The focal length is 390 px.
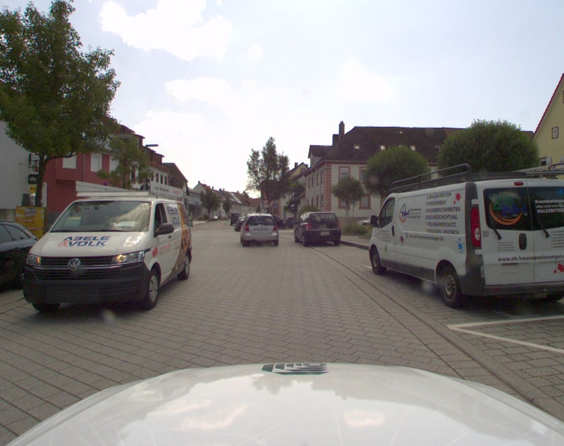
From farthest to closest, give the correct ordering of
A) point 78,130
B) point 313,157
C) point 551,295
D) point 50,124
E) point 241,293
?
point 313,157, point 78,130, point 50,124, point 241,293, point 551,295

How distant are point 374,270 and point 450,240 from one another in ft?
12.4

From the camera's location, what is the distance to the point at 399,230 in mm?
7970

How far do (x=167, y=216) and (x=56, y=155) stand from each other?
4333mm

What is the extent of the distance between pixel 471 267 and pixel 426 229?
4.74 ft

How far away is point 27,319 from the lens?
19.9 ft

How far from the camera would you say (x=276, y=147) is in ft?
149

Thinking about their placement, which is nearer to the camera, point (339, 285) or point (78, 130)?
point (339, 285)

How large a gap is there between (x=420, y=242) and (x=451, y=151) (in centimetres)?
678

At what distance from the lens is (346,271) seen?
402 inches

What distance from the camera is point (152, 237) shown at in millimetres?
6930

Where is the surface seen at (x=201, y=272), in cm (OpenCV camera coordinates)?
(-217, 132, 1084)

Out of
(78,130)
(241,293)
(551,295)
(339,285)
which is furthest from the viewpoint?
(78,130)

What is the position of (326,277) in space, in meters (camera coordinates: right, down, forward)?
(1.08, 1.28, 9.48)

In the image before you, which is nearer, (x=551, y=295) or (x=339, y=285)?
(x=551, y=295)

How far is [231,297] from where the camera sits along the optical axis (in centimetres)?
728

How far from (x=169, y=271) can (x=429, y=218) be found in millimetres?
4959

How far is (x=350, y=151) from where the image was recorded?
4309cm

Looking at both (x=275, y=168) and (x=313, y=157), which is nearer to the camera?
(x=275, y=168)

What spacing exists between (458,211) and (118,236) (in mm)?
5415

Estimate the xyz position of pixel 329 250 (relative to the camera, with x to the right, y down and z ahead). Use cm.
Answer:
(197, 109, 1595)

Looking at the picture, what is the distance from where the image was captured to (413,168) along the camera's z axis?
18242mm

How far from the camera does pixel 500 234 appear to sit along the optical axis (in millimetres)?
5546
